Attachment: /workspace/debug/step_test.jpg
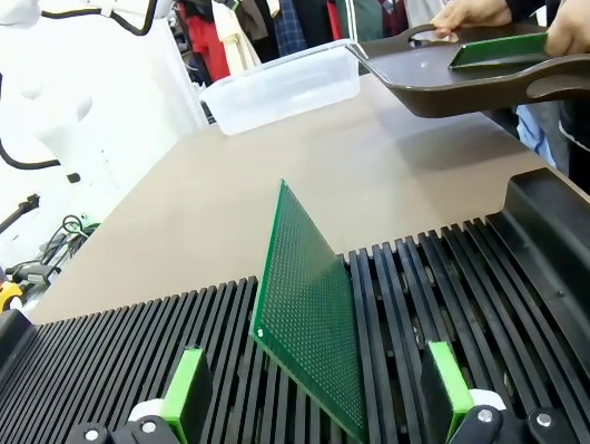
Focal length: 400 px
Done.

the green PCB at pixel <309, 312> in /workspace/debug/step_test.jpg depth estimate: 16 cm
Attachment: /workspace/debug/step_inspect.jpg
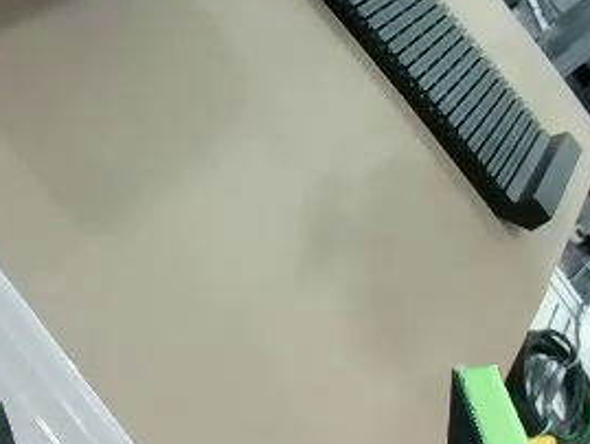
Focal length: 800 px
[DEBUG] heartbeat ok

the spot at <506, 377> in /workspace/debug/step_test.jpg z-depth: 14 cm
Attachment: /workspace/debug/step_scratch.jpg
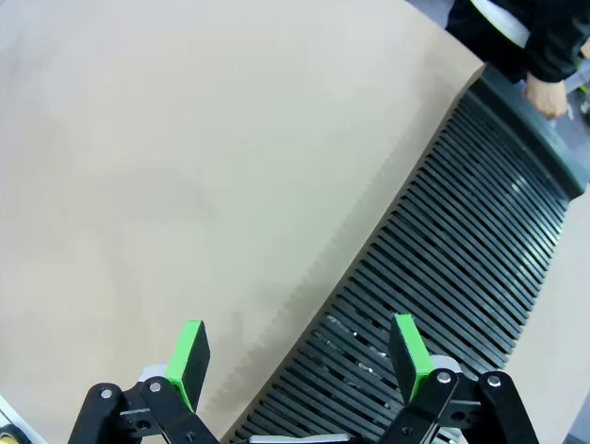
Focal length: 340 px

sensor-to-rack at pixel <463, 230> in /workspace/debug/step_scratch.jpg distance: 27 cm
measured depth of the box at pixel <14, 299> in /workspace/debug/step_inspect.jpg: 32 cm
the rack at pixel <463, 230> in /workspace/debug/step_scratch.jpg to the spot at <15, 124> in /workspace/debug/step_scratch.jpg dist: 44 cm
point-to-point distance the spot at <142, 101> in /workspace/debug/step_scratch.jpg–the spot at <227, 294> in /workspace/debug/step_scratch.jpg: 18 cm
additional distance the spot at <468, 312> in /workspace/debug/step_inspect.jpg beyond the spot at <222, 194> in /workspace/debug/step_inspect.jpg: 13 cm
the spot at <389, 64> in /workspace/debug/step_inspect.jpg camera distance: 79 cm
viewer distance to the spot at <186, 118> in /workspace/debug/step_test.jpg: 215 cm
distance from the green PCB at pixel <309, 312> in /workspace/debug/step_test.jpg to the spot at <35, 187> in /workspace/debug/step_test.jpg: 175 cm
